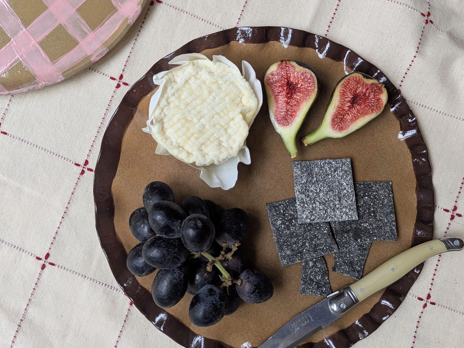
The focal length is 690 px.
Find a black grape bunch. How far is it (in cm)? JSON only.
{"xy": [194, 254], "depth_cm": 44.0}
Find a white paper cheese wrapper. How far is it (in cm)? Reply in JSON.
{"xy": [242, 155], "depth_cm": 44.9}
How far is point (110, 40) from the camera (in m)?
0.475
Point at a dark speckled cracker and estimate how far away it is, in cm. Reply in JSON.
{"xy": [297, 234], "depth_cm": 45.9}
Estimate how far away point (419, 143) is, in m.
0.469
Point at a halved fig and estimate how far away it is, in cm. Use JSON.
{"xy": [290, 98], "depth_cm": 45.7}
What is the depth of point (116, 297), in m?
0.481
